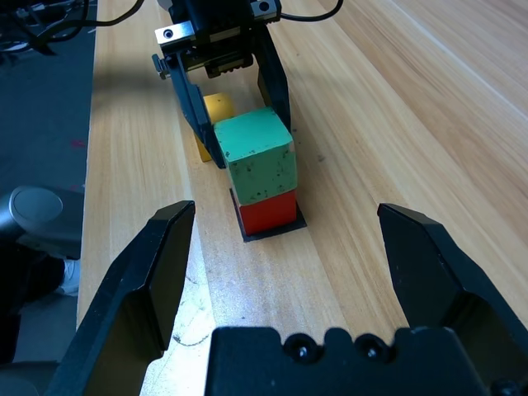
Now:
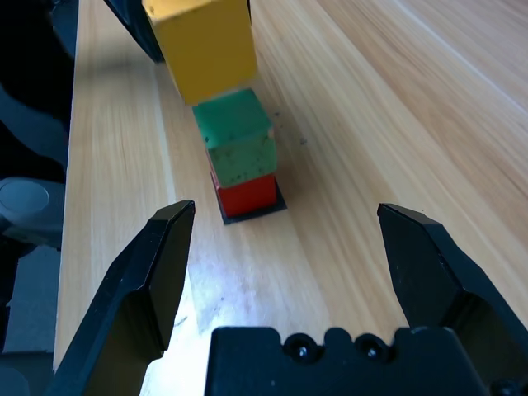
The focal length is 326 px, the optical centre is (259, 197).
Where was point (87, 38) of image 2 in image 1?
[105, 48]
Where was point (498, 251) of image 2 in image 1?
[522, 275]
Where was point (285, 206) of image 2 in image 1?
[304, 224]
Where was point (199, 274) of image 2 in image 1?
[219, 291]
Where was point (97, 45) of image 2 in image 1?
[116, 57]
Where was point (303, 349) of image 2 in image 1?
on the gripper
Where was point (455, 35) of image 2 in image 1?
[472, 54]
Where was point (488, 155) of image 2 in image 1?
[508, 177]
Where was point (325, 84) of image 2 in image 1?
[342, 101]
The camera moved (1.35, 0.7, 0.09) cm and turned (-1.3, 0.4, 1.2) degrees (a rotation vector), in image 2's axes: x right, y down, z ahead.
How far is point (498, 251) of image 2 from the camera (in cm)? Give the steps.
Match in image 1: (522, 275)
Lens distortion: small
Corrected for the turn = (522, 275) rotated by (1.3, -0.4, -1.2) degrees = (518, 261)
Disparity in x = 518 - 498 = 20 px
Pixels from centre = 518 - 259 = 259 px
Depth = (focal length · move right - pixels from centre · move ahead) / disparity = (326 · 1.35 - 259 · 0.09) / 20 = (440.1 - 23.31) / 20 = 416.79 / 20 = 20.8 cm
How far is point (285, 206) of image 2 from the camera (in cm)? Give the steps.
Match in image 1: (304, 224)
Lens distortion: small
Corrected for the turn = (304, 224) rotated by (1.3, -0.4, -1.2) degrees = (302, 216)
Disparity in x = 302 - 285 = 17 px
Pixels from centre = 302 - 259 = 43 px
Depth = (focal length · move right - pixels from centre · move ahead) / disparity = (326 · 1.35 - 43 · 0.09) / 17 = (440.1 - 3.87) / 17 = 436.23 / 17 = 25.7 cm
